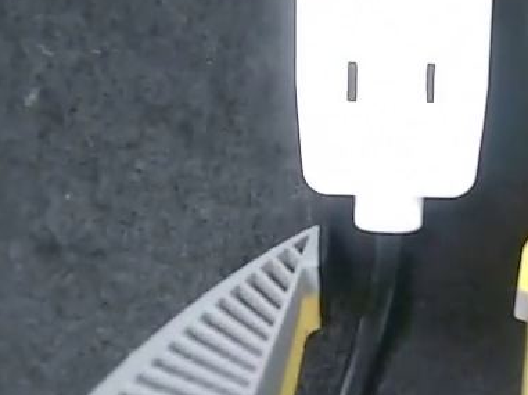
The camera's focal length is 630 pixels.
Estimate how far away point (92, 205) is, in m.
0.12
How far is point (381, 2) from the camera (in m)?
0.09
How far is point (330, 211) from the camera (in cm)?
11.8
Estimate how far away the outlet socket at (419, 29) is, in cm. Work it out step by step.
Real size ≈ 2.8 cm
Endpoints: (295, 29), (491, 29)
Apparent size = 491 - 295 = 196 px
Depth = focal length * real size / apparent size = 630 * 2.8 / 196 = 9.0 cm
